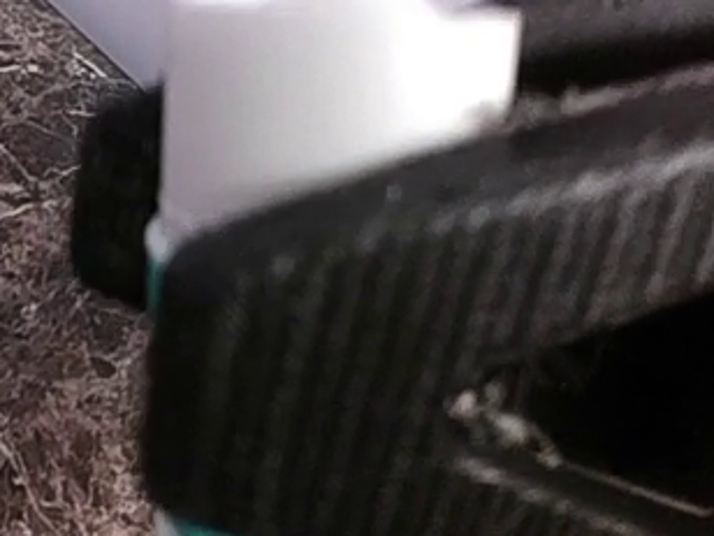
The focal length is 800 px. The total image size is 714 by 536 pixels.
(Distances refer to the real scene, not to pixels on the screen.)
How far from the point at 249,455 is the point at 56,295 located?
1.510ft

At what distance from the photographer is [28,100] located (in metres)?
0.58

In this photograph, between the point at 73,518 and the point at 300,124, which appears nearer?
the point at 300,124

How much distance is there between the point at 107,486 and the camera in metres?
0.40

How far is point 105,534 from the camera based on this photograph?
376mm

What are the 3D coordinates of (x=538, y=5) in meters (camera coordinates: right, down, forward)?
(0.019, -0.027, 0.078)

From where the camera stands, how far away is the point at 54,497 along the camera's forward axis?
371mm

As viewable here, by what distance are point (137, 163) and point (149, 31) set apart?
2.535 ft

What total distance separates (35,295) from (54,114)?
202mm

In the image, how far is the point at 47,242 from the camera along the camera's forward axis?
1.612ft

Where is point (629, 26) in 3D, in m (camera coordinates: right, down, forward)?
(0.029, -0.025, 0.078)

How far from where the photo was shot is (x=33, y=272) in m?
0.47

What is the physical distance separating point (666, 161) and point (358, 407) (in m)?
0.02

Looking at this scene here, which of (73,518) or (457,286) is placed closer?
(457,286)

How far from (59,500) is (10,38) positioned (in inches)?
17.16

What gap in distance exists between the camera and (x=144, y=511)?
1.318 feet

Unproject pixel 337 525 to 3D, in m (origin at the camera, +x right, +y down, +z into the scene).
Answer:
(-0.001, 0.015, 0.045)

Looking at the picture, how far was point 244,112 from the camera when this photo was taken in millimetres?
44

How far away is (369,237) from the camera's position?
3.9 centimetres

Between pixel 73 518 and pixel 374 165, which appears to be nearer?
pixel 374 165
